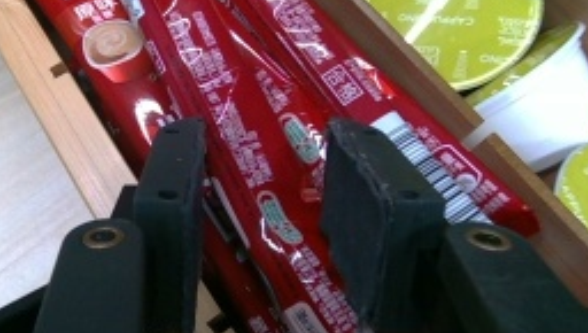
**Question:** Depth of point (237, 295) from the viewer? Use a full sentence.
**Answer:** Relative to the camera, point (237, 295) sits at a depth of 10.2 cm.

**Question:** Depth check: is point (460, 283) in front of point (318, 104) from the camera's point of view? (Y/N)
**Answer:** Y

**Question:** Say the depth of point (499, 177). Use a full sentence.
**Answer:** The camera sees point (499, 177) at a depth of 11.7 cm.

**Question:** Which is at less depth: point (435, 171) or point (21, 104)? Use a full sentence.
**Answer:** Between point (435, 171) and point (21, 104), the one that comes first in depth is point (435, 171).

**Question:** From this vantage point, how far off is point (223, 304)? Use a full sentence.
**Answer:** Point (223, 304) lies at roughly 10.3 cm from the camera.

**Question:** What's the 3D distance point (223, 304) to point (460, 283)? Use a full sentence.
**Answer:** Taking depth into account, point (223, 304) and point (460, 283) are 5.3 cm apart.

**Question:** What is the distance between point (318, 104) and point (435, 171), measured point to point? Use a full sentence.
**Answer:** The distance of point (318, 104) from point (435, 171) is about 3.0 cm.

